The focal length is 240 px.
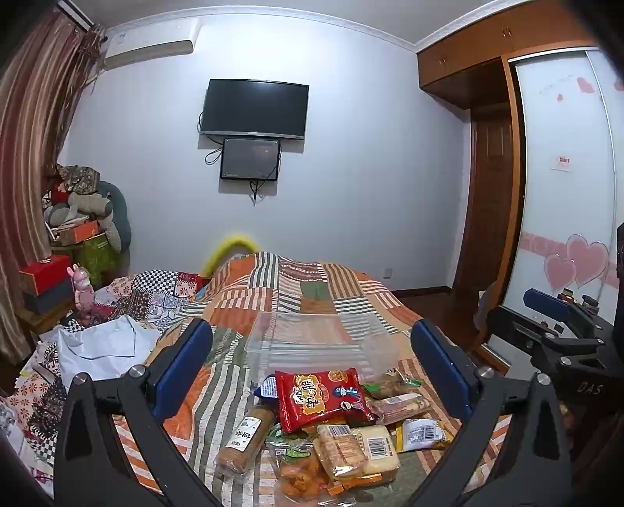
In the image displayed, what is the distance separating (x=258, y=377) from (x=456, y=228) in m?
2.45

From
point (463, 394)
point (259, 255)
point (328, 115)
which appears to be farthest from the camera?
point (328, 115)

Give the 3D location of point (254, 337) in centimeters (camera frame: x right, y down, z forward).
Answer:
(-10.6, 15.5, 40.9)

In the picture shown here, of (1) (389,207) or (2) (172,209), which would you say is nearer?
(2) (172,209)

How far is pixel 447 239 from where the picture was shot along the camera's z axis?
2167 millimetres

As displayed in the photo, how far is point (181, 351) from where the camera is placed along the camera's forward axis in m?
0.08

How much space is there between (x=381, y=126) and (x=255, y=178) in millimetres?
1095

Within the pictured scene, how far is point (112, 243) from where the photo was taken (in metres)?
1.22

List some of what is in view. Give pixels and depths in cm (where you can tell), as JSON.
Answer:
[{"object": "empty clear plastic bin", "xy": [318, 343]}, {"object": "patchwork bedspread", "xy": [304, 296], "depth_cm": 80.0}, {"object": "brown biscuit tube", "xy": [246, 439], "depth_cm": 20.9}, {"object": "television", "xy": [256, 109], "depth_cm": 139.1}, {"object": "pink toy", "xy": [84, 289]}, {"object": "red packet", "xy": [322, 396], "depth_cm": 26.5}]

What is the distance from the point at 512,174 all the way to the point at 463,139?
2.381 feet

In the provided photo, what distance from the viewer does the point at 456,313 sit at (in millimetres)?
1844

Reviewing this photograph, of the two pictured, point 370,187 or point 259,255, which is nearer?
point 259,255

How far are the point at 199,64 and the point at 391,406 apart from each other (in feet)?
6.90

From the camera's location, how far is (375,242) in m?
1.96

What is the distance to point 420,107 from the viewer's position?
1742 mm

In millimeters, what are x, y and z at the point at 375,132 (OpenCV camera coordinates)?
(504, -957, 1710)

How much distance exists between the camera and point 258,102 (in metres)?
1.38

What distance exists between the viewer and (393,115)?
1.70 metres
